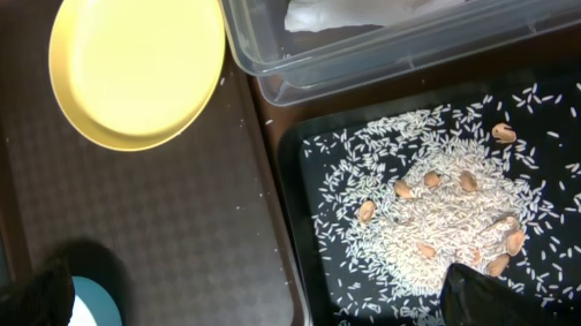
1. tool tip to the yellow plate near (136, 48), distance please
Approximately 31.8 cm.
2. How far do the arm's fingertips sit from the dark brown tray near (172, 204)?
Approximately 26.5 cm.
